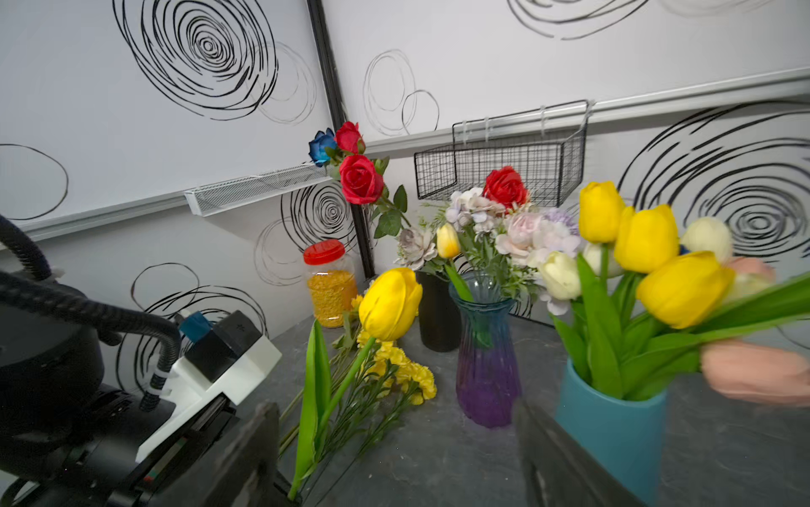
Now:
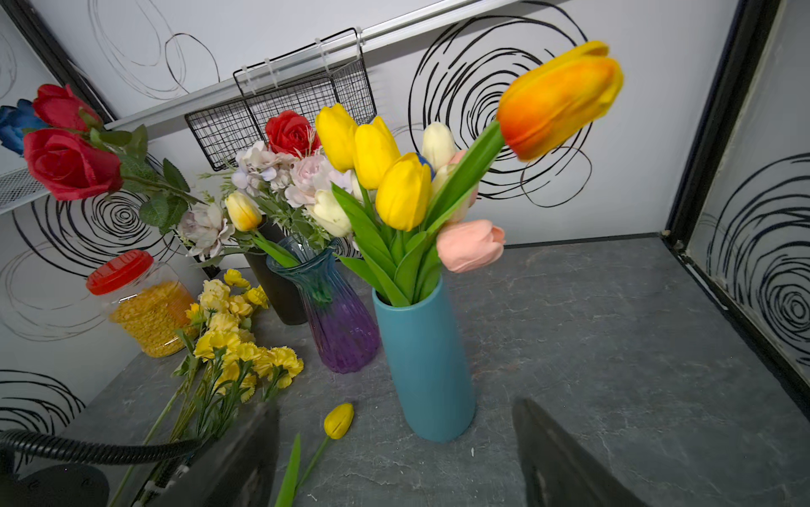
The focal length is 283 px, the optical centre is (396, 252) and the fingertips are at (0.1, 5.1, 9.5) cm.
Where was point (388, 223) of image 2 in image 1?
[655, 313]
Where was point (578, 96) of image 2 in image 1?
out of view
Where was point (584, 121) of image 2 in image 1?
out of view
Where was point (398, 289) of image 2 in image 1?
[620, 379]
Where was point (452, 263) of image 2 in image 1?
[724, 384]
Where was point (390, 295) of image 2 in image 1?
[597, 378]
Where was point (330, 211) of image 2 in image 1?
[564, 274]
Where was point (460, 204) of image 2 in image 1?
[767, 325]
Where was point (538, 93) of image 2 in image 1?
out of view
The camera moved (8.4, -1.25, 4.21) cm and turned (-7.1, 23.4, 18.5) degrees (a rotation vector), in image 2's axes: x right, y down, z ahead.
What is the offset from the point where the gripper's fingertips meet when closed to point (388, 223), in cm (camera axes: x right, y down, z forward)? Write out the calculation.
In image 1: (655, 313)
Lens distortion: small
Corrected for the turn = (655, 313) rotated by (7.1, -23.4, -18.5) degrees = (494, 218)
Disparity in x = 494 − 388 = 106 px
Pixels from centre = 494 − 396 = 98 px
Depth = (focal length × move right − pixels from centre × move ahead) / disparity = (283 × 8.4 − 98 × 4.21) / 106 = (2377.2 − 412.58) / 106 = 1964.62 / 106 = 18.5 cm
Right of the camera ≈ -0.5 cm
Down from the camera ≈ -1.7 cm
Offset = (right, down, depth) − fingertips = (-0.5, -1.7, 18.5) − (0.1, 5.1, 9.5) = (-0.6, -6.8, 9.0) cm
Would closing now pinch that exact spot? no
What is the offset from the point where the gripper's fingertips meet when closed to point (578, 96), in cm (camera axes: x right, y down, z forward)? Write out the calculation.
In image 1: out of view, so can't triangulate
Depth by eye ≈ 10.6 cm
Right of the camera ≈ 6.8 cm
Down from the camera ≈ -5.4 cm
Offset = (right, down, depth) − fingertips = (6.8, -5.4, 10.6) − (0.1, 5.1, 9.5) = (6.7, -10.5, 1.1) cm
Would closing now pinch that exact spot? no
